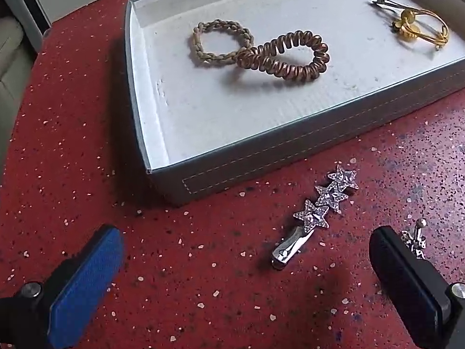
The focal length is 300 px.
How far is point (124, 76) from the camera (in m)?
0.232
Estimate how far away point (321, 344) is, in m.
0.103
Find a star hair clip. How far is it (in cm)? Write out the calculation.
Location: (331, 196)
Edge pixels: (302, 209), (326, 228)
Span in the image = sqrt((326 - 302)^2 + (228 - 209)^2) = 31 px
Real span: about 1.4 cm
Depth = focal length * real span / span in the image = 300 * 1.4 / 31 = 13.5 cm
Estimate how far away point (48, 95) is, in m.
0.241
